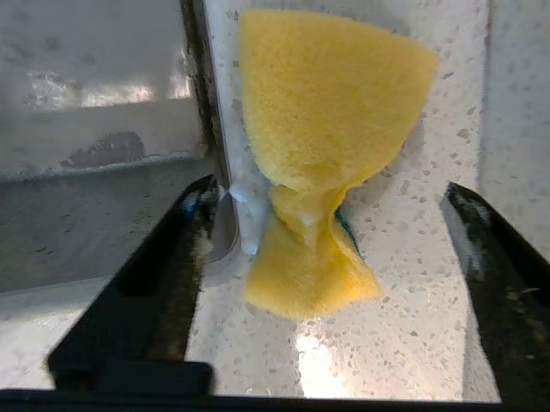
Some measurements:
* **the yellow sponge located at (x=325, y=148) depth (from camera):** 120 millimetres
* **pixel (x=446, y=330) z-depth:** 170 millimetres
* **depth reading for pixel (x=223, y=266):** 149 millimetres
